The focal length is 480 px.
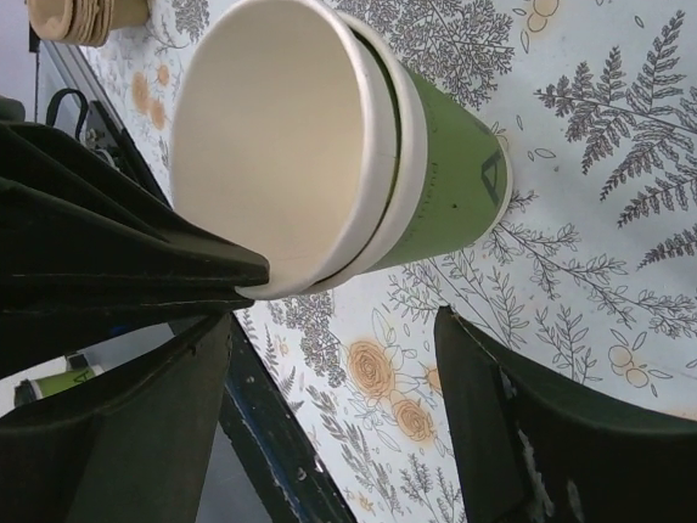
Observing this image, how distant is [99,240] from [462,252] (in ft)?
0.599

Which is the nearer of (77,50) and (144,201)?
(144,201)

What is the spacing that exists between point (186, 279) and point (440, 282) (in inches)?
6.46

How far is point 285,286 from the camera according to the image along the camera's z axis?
135 millimetres

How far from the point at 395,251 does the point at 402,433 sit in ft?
0.623

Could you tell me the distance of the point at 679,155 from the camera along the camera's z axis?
17.5 cm

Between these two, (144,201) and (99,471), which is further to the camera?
(144,201)

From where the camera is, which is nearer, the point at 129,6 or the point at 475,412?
the point at 475,412

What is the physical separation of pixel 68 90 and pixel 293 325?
1.167ft

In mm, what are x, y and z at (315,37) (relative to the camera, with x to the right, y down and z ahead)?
(-10, -67, 142)

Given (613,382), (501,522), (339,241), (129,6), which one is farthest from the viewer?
(129,6)

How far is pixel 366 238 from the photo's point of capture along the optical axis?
12.8cm

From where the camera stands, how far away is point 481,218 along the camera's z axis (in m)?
0.198

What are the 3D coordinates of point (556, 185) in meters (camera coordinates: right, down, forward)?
(0.090, -0.033, 0.207)

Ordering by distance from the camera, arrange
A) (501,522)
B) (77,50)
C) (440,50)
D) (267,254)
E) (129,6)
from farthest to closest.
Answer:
(77,50)
(129,6)
(440,50)
(267,254)
(501,522)

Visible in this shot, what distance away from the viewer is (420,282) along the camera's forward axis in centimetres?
27.1

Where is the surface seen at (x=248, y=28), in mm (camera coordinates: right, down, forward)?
(-31, -73, 147)

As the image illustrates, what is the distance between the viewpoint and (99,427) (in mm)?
67

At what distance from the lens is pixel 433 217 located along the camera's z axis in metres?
0.156

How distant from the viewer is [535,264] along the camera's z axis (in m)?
0.221

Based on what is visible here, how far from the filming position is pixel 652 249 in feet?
0.613

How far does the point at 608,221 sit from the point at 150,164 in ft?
1.410

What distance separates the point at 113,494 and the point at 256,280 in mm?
78
